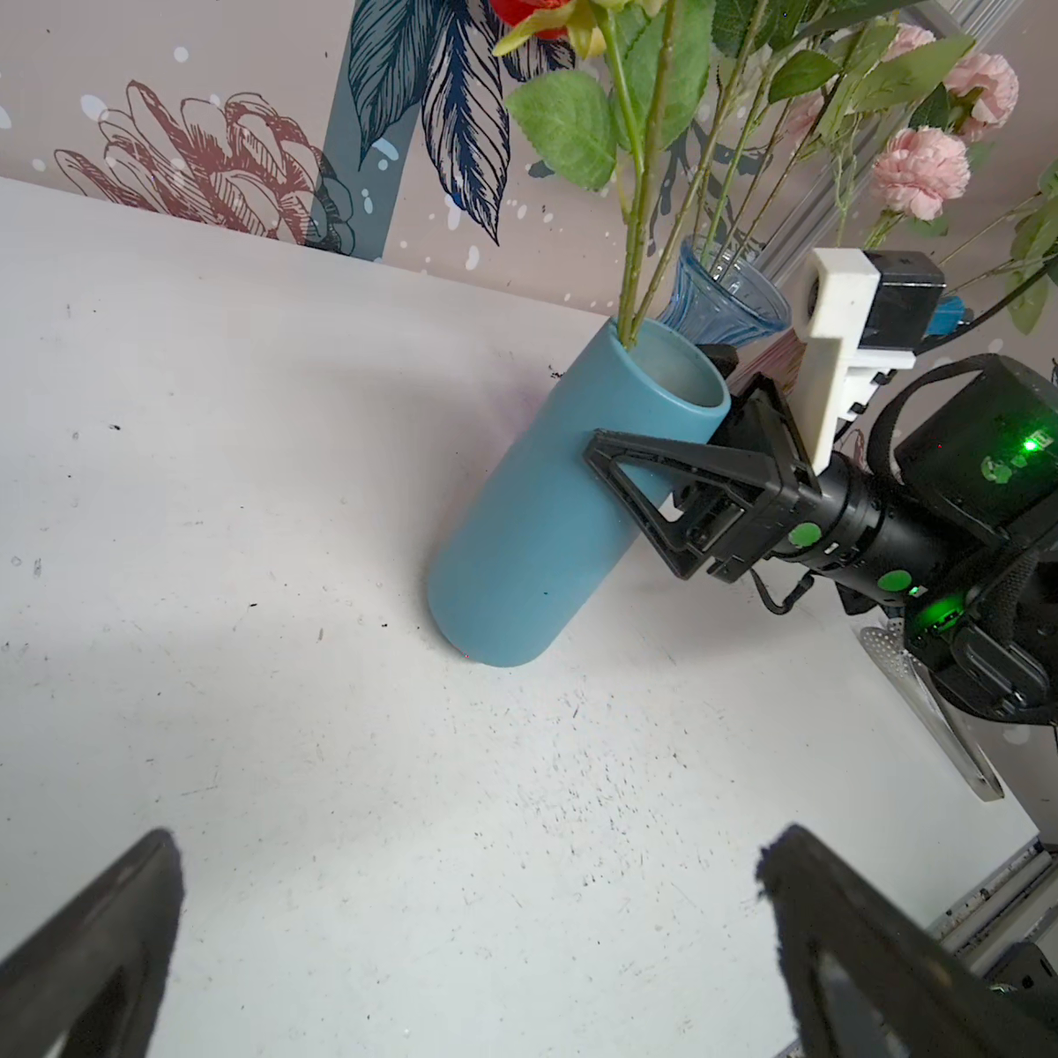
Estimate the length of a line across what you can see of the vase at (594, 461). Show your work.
Physical size ≈ 22.3 cm
Edge pixels: (458, 649), (685, 338)
Size in the image = √((685 − 458)² + (649 − 338)²) = 385 px
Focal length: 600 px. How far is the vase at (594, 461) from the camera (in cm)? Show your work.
Depth = focal length × physical size / size in the image = 600 × 22.3 / 385 = 34.8 cm
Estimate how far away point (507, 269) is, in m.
0.76
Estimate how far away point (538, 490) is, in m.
0.32
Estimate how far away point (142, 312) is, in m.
0.47
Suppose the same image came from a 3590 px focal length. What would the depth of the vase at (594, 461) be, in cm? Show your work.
Depth = focal length × physical size / size in the image = 3590 × 22.3 / 385 = 207.9 cm
